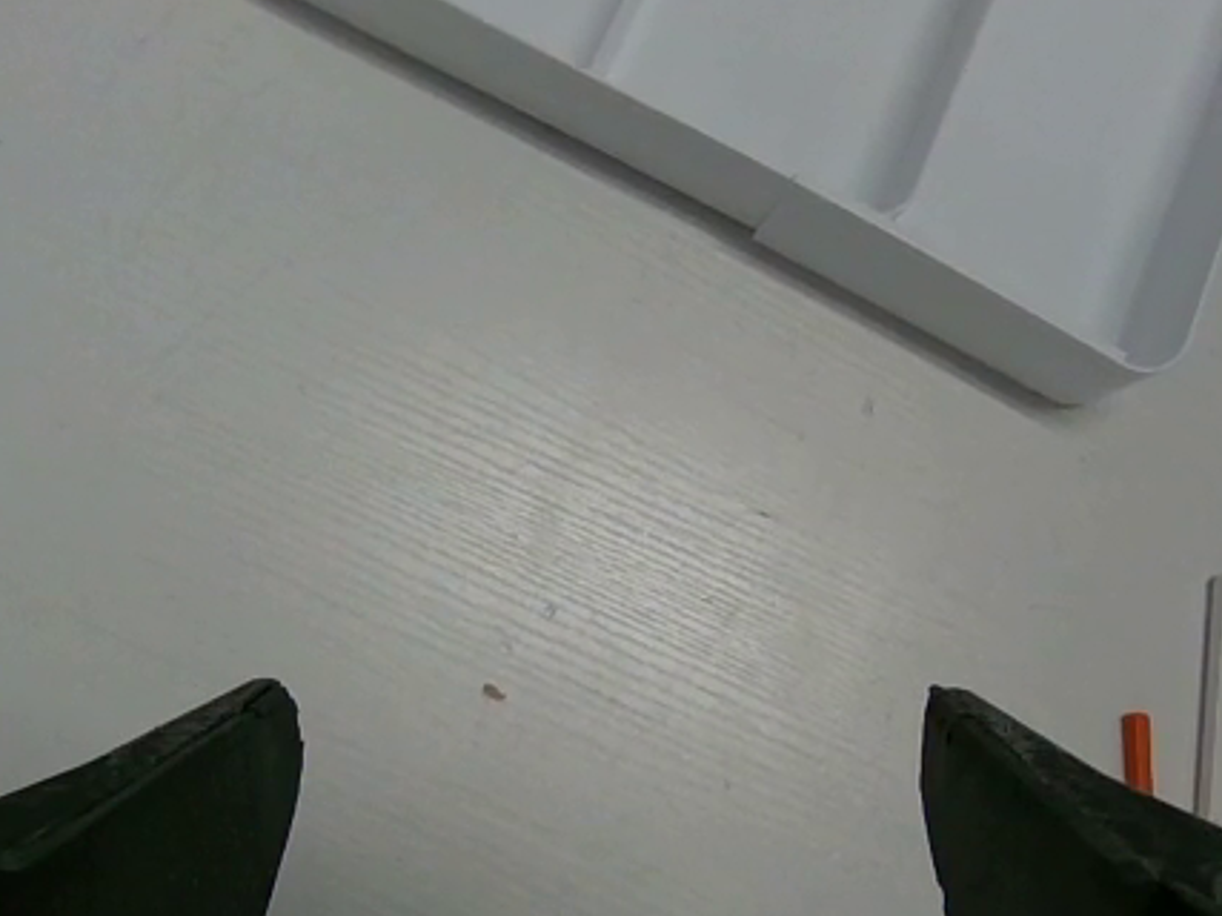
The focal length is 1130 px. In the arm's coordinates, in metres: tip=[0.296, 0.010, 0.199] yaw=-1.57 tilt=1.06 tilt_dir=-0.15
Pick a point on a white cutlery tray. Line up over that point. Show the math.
White cutlery tray: pixel (983, 101)
Going straight down, the gripper lands at: (473, 738)
Offset right in the picture ≈ 0.168 m
Offset up in the picture ≈ 0.218 m
Picture right, in the arm's axes = (cos(yaw), sin(yaw)) = (cos(-1.57), sin(-1.57)) = (0.001, -1.000)
Picture up, in the arm's axes = (-sin(yaw), cos(yaw)) = (1.000, 0.001)
Move = offset right × picture right + offset up × picture up = 0.168 × (0.001, -1.000) + 0.218 × (1.000, 0.001) = (0.218, -0.168) m
Goal = tip + move = (0.296, 0.010) + (0.218, -0.168) = (0.514, -0.158) m
Distance to move = √(0.218² + (-0.168)²) = 0.275 m
Lined up already (within 0.02 m)? 0.275 ≥ 0.02, so no
